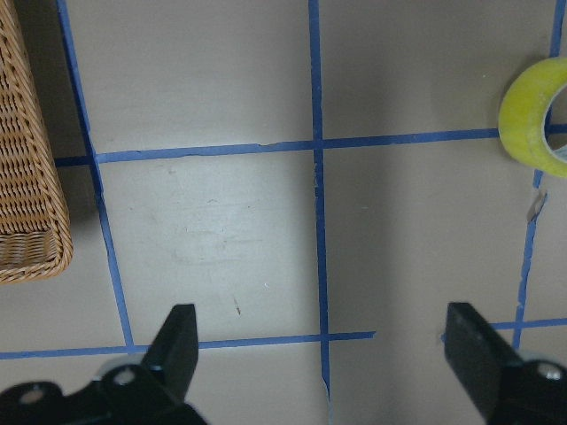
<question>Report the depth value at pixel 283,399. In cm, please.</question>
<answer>54.1 cm</answer>
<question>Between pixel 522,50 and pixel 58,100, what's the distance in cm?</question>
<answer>47.2 cm</answer>
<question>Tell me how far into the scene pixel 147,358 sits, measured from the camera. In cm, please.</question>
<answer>11.0 cm</answer>
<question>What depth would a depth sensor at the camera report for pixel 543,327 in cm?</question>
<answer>51.4 cm</answer>
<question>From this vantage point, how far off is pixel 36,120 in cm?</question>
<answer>36.8 cm</answer>
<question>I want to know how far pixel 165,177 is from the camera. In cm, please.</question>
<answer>44.7 cm</answer>
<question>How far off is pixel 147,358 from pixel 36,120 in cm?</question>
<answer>34.1 cm</answer>
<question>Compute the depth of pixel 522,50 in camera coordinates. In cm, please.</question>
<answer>41.5 cm</answer>
